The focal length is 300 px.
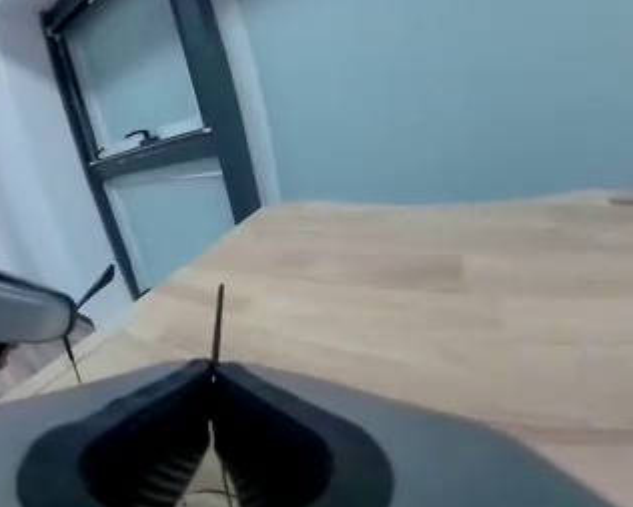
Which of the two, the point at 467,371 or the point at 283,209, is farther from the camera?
the point at 283,209

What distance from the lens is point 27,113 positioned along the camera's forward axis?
92.4 cm

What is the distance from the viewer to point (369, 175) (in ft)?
3.259

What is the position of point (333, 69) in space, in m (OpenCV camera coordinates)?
(0.082, -0.549, 0.852)

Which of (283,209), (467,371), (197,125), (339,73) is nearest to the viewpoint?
(467,371)

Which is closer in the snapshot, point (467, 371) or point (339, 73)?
point (467, 371)

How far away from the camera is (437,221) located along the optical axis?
0.487 metres

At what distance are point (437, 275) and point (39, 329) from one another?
37.5 centimetres

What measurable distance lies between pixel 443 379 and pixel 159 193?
4.592 feet

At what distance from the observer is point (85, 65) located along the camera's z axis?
106.5cm

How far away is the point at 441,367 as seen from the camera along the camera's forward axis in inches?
9.98

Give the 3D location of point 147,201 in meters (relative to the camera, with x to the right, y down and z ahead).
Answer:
(-0.841, -0.257, 1.346)

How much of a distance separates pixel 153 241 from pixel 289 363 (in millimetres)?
1479

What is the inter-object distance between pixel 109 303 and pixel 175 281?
1.505 meters

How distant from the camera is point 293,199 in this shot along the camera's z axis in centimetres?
110.9

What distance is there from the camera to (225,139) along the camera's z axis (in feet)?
3.100

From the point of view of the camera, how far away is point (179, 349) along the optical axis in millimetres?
296
